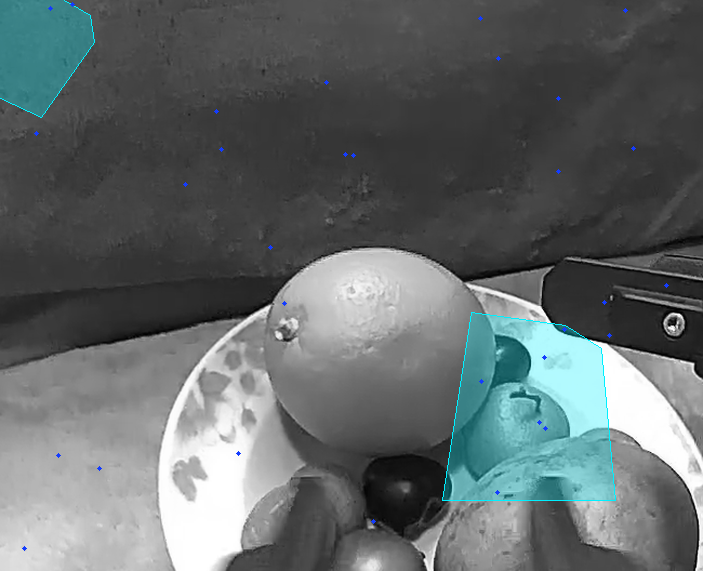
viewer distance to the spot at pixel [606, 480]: 5.7 in.
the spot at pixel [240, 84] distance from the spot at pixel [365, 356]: 3.8 in.
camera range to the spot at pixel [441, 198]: 11.1 in.
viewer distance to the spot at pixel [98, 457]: 8.3 in.
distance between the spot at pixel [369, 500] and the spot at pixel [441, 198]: 5.5 in.
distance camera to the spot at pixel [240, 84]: 8.1 in.
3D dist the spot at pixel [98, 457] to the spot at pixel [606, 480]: 6.4 in.
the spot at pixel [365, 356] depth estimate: 7.1 in.
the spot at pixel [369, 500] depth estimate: 7.7 in.
